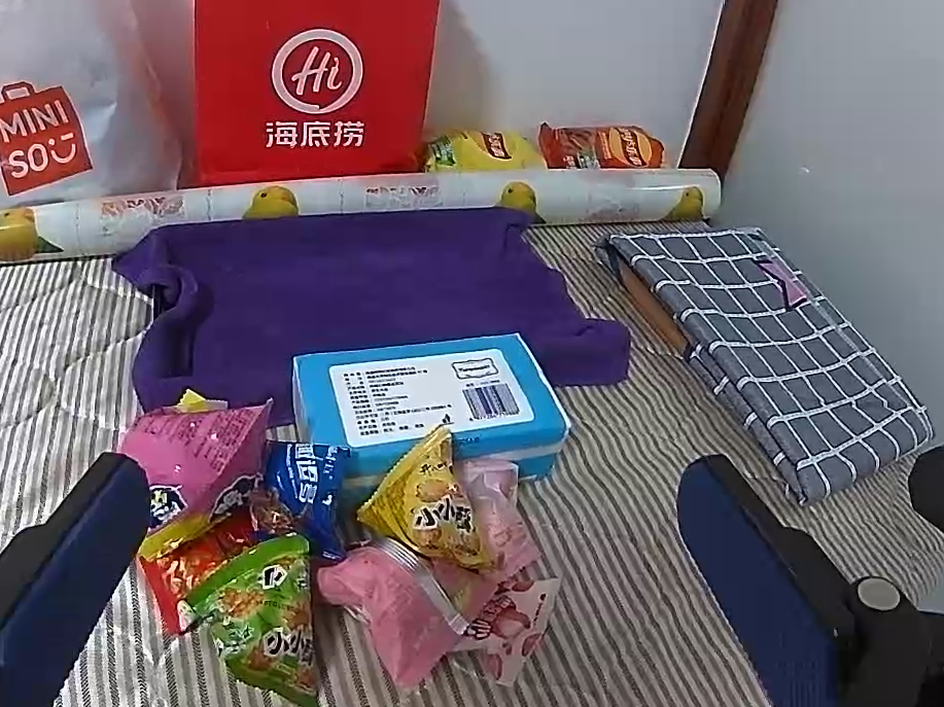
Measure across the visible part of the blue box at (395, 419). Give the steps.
Actual size ~ 16.1 cm
Edge pixels: (297, 429), (559, 403)
Size in the image = sqrt((559 - 297)**2 + (429 - 403)**2) = 263 px
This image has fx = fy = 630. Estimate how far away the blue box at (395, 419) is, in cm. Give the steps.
Depth = focal length * actual size / size in the image = 630 * 16.1 / 263 = 38.6 cm
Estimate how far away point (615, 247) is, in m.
0.609
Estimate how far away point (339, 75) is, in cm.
57.2
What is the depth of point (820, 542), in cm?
36.6
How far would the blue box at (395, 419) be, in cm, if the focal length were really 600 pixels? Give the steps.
Depth = focal length * actual size / size in the image = 600 * 16.1 / 263 = 36.7 cm
